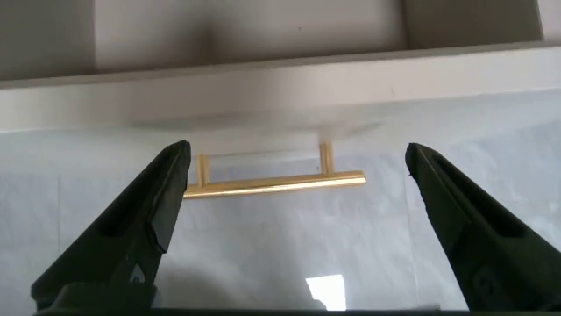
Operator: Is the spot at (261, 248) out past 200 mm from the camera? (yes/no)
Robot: Yes.
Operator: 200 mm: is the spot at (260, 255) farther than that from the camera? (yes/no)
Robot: Yes.
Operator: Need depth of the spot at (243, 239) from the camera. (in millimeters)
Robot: About 557 mm.
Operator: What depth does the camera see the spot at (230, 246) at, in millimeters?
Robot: About 556 mm.
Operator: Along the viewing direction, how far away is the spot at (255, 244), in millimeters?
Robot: About 557 mm.
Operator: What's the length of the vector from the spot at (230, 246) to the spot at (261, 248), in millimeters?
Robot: About 61 mm.
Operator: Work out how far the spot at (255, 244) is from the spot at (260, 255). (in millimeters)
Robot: About 24 mm.
